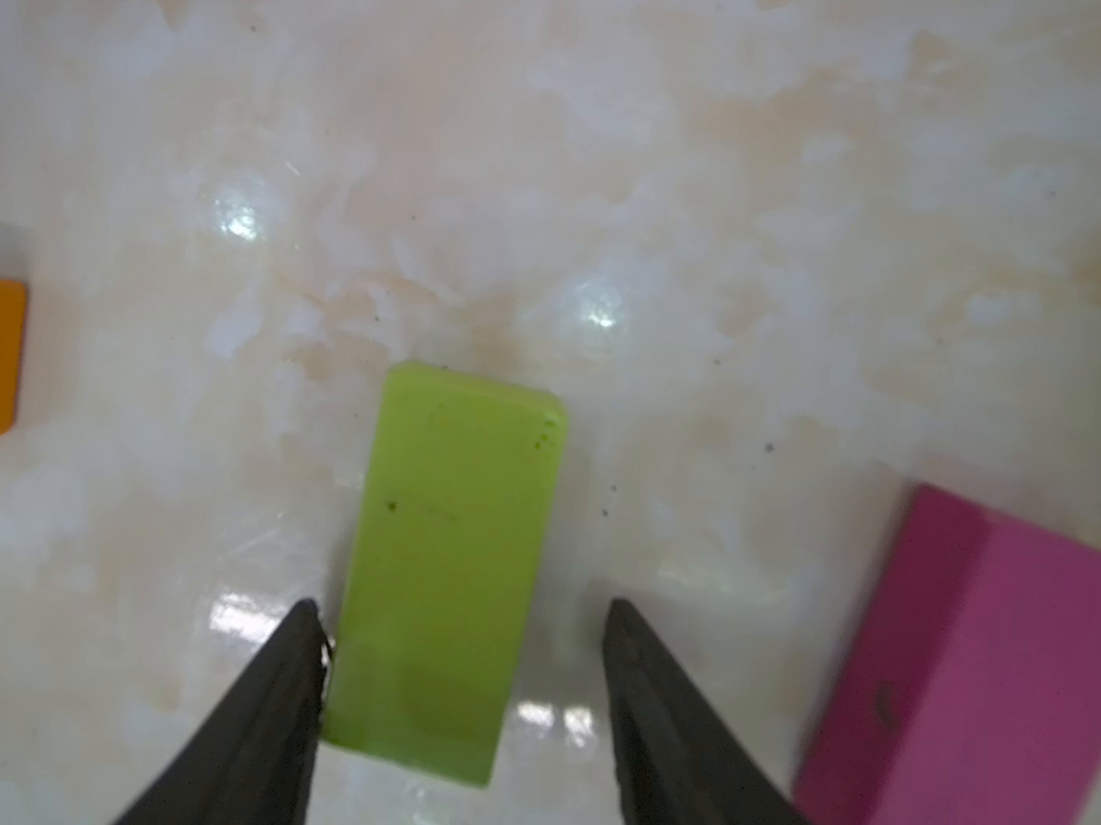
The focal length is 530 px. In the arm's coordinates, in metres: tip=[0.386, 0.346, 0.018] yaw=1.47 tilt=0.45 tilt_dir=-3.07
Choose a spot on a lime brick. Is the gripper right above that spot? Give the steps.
Lime brick: at (453, 539)
Going straight down, the gripper lands at: (476, 644)
Gap right in the image ≈ -0.003 m
Gap up in the image ≈ 0.023 m
Image right, in the arm's axes = (cos(yaw), sin(yaw)) = (cos(1.47), sin(1.47)) = (0.101, 0.995)
Image up, in the arm's axes = (-sin(yaw), cos(yaw)) = (-0.995, 0.101)
Move = gap right · image right + gap up · image up = -0.003 · (0.101, 0.995) + 0.023 · (-0.995, 0.101) = (-0.023, -0.001) m
Target = tip + move = (0.386, 0.346) + (-0.023, -0.001) = (0.363, 0.345) m
Distance to move = √((-0.023)² + (-0.001)²) = 0.023 m
Lined up (within 0.02 m)? 0.023 ≥ 0.02, so no
